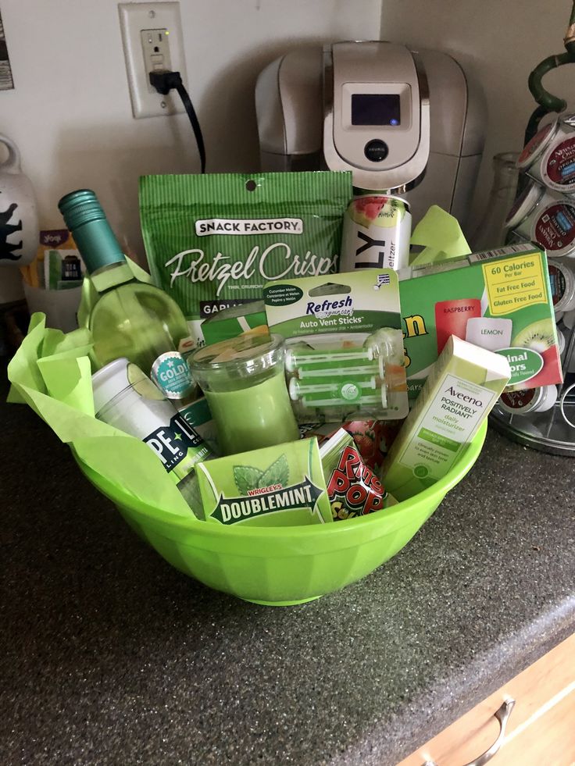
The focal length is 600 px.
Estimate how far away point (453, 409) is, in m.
0.496
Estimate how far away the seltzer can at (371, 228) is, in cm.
65.2
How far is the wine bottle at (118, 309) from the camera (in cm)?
59.1
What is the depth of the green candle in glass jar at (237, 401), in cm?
50.7
